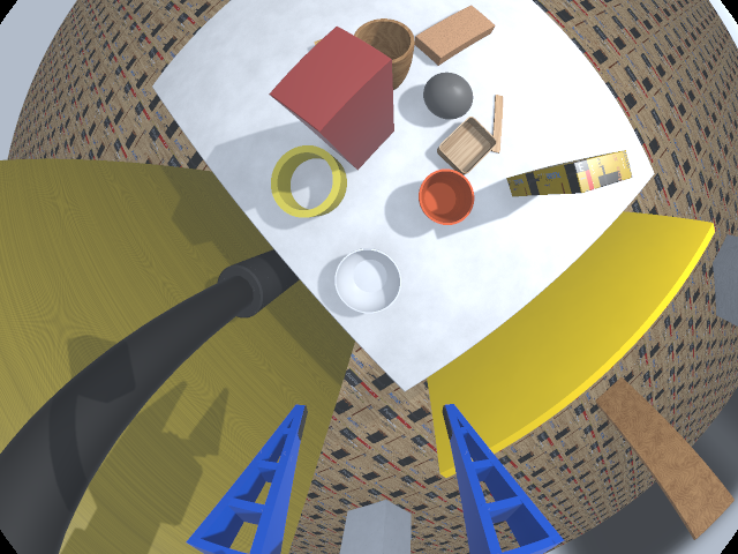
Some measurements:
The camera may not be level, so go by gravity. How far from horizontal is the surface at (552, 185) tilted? 90 degrees
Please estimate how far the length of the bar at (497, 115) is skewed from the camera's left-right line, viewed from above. 83 degrees
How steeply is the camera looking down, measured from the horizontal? 75 degrees
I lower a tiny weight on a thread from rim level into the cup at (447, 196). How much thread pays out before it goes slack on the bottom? 5.3 cm
